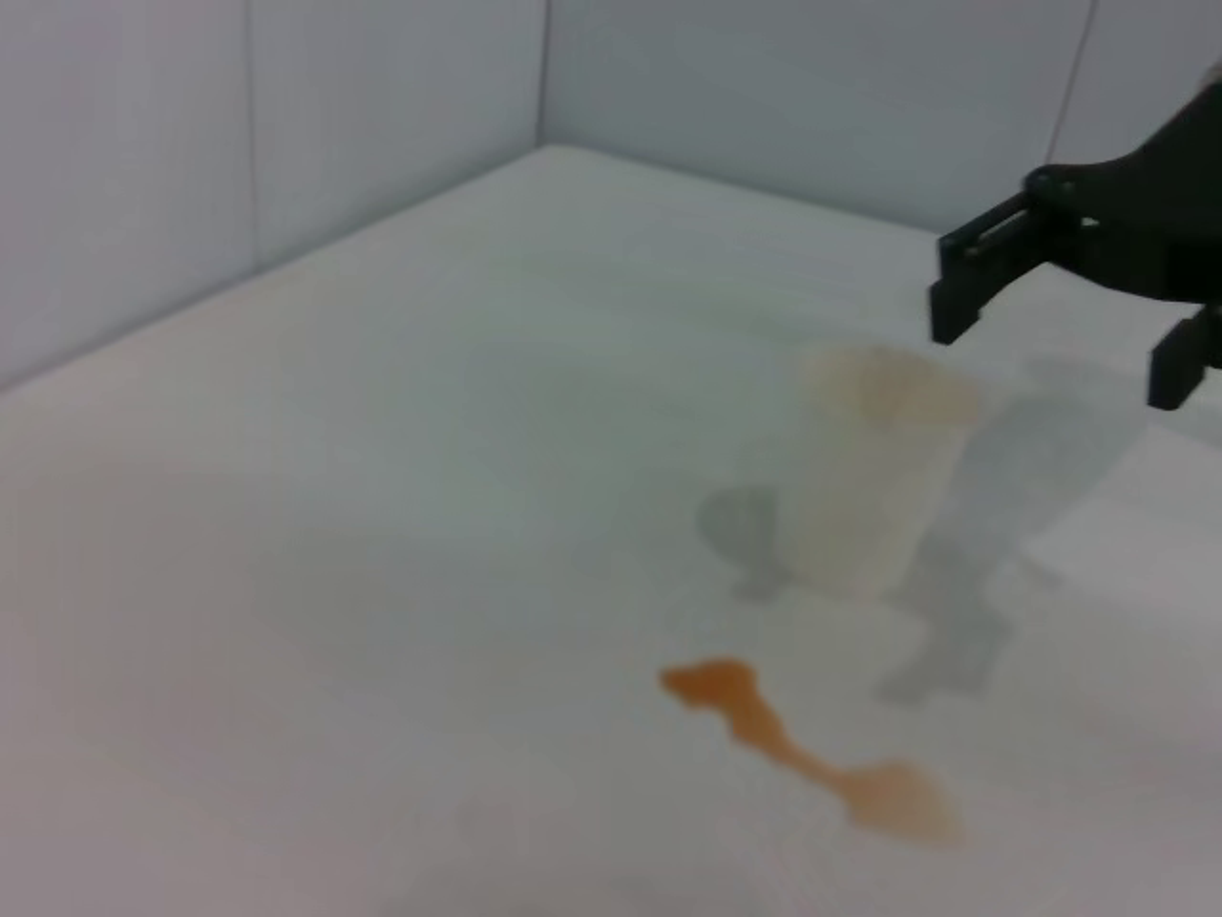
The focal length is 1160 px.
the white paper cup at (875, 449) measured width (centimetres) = 5.7
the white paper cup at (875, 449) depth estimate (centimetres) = 40.0
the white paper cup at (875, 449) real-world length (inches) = 3.8
